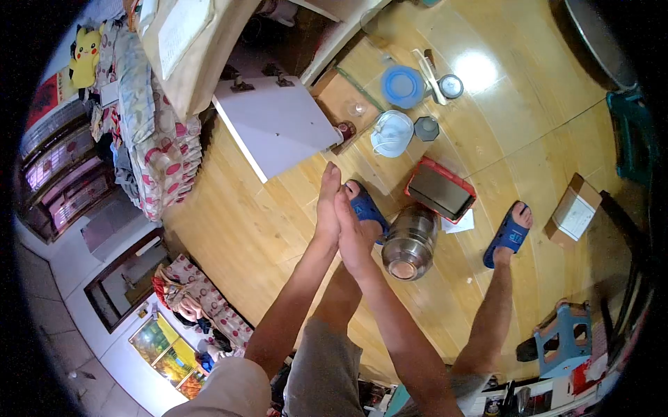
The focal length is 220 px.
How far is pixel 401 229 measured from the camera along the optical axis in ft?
1.98

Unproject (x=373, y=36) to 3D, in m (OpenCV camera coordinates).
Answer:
(0.103, -0.522, 0.474)

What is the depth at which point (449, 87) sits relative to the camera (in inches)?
17.51

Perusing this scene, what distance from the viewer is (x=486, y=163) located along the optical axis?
50.4cm

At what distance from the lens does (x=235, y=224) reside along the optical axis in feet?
4.90

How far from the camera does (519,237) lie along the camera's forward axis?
1.629ft

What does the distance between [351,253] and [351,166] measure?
0.50m

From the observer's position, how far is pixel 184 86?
0.781 feet

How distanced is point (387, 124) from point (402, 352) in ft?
1.87

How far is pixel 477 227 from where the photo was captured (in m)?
0.62

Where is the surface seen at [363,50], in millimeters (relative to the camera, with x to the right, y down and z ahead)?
(74, -488, 512)

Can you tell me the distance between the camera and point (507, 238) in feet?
1.73

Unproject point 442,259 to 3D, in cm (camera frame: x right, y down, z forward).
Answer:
(40.7, 18.9, 75.5)

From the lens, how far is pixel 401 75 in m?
0.32
